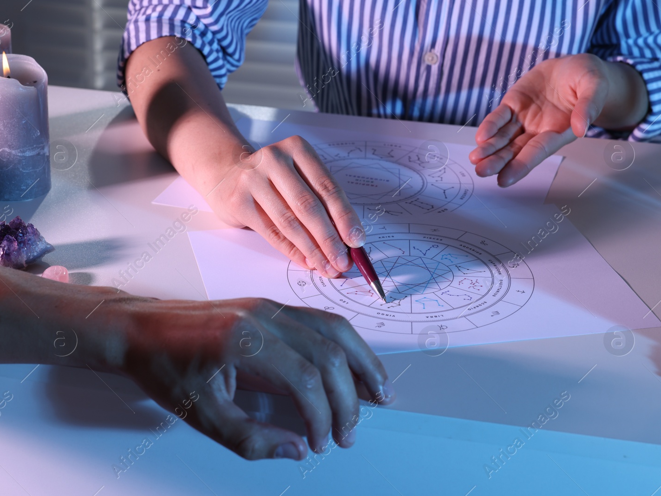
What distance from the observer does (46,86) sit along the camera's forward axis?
0.75m

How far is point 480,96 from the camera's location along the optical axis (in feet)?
3.92

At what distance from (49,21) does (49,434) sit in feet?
6.29

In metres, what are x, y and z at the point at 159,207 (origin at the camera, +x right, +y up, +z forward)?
(-0.21, 0.05, 0.79)

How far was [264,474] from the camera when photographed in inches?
26.1

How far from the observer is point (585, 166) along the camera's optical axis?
0.93 meters

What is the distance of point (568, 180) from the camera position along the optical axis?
890 millimetres

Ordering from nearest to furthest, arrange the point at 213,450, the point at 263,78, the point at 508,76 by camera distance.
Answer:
the point at 213,450
the point at 508,76
the point at 263,78

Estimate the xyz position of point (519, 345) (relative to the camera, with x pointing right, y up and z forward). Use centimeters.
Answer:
(17, -9, 58)

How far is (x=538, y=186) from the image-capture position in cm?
88

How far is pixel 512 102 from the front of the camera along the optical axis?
0.95 meters

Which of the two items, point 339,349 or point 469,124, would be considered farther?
point 469,124

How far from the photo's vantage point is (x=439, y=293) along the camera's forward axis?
0.65m

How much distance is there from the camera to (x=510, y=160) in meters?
0.86

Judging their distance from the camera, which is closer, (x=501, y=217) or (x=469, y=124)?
(x=501, y=217)

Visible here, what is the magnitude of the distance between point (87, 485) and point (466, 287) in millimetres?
445

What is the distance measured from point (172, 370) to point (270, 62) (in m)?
1.87

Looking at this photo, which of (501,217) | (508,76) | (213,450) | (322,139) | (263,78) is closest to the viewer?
(213,450)

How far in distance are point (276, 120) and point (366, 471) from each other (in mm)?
607

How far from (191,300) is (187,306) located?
38mm

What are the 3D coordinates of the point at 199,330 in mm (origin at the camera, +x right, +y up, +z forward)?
(-101, -64, 500)

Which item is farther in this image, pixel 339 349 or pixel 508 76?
pixel 508 76

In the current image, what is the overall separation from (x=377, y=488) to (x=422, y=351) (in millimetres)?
164
